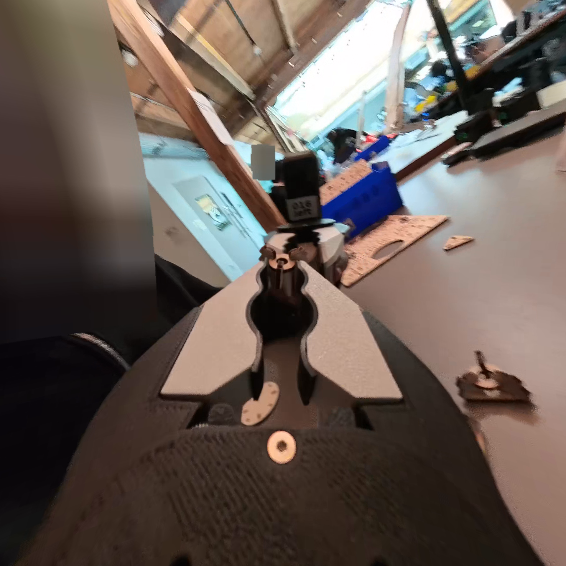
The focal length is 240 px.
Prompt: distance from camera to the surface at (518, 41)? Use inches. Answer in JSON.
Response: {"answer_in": 72.1}

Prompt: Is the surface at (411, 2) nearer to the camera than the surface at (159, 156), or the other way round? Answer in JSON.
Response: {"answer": "surface at (411, 2)"}

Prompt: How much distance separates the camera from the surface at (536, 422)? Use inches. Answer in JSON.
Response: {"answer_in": 4.7}

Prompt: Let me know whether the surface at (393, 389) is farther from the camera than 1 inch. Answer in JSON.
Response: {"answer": true}

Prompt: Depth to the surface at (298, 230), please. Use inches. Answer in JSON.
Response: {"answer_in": 11.0}

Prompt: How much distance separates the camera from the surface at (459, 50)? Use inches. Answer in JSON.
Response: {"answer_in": 129.9}

